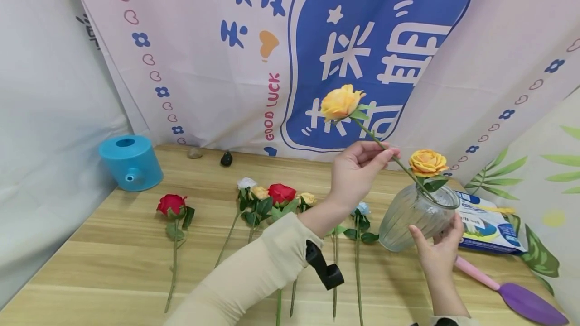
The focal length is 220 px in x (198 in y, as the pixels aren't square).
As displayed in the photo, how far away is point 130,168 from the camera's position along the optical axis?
470mm

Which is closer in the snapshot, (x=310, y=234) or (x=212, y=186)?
(x=310, y=234)

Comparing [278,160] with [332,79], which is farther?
[278,160]

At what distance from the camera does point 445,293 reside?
0.348 metres

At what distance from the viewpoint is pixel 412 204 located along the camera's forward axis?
1.333 ft

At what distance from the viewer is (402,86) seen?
1.705ft

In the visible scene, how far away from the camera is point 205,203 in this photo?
0.529 meters

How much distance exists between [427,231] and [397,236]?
6.5cm

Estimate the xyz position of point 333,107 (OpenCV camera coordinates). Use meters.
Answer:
(0.043, -0.073, 0.252)

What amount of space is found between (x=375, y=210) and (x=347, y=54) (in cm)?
43.9

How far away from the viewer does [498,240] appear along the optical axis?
0.510 m

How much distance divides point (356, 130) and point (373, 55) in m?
0.210

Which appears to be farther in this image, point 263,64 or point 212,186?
point 212,186

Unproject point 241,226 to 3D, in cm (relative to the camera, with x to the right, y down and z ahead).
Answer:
(-12.2, 15.6, 48.2)

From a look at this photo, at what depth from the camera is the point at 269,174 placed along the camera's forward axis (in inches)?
24.60

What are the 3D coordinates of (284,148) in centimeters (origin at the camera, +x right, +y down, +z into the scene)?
(-4.1, -5.2, 69.5)

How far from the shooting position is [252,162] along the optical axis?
26.67 inches

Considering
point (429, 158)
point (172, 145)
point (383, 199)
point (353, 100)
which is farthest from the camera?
point (172, 145)

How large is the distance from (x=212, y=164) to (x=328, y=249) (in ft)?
1.355

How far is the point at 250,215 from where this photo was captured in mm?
502

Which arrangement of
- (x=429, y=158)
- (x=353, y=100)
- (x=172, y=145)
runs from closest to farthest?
(x=353, y=100), (x=429, y=158), (x=172, y=145)

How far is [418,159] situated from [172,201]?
479mm

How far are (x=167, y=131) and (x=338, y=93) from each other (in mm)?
600
